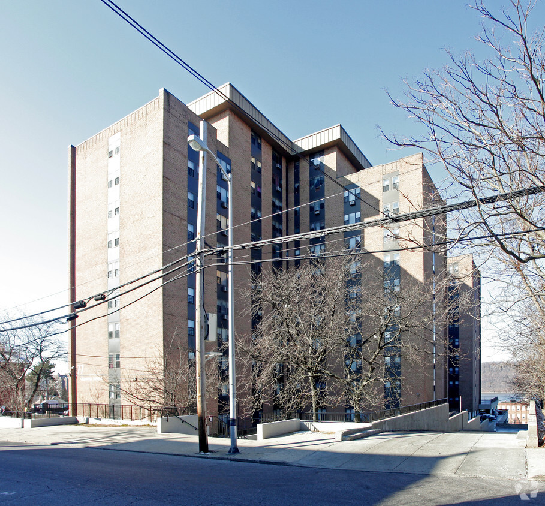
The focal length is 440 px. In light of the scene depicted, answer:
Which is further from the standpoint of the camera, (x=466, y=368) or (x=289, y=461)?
(x=466, y=368)

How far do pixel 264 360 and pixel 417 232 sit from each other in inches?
791

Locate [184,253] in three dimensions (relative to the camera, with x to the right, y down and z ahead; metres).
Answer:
(-6.75, 0.07, 33.97)

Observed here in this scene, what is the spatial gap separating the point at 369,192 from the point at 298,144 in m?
11.0

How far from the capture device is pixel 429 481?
9453 mm

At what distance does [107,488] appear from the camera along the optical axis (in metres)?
8.73

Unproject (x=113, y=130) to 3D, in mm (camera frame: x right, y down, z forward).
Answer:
(-13776, -10631, 38188)

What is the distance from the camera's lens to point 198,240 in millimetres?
14281

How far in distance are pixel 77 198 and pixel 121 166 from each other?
20.3ft

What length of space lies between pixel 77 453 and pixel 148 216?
70.6ft

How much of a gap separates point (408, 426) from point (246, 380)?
14.7 meters

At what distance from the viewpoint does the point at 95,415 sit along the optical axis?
31938 mm

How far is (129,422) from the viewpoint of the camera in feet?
93.1

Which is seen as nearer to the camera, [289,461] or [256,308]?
[289,461]

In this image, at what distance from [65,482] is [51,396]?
67945 mm

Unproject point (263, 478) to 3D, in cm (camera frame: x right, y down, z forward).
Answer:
(-20, 503, 981)

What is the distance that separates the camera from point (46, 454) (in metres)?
14.3

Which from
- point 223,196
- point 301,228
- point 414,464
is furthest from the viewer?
point 301,228

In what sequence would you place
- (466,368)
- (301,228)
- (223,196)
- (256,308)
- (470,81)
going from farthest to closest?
(466,368)
(301,228)
(223,196)
(256,308)
(470,81)

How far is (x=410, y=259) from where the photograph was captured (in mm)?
43000

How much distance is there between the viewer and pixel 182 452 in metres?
14.1

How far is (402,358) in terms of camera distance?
40.1 m

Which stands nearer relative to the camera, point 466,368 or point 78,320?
point 78,320
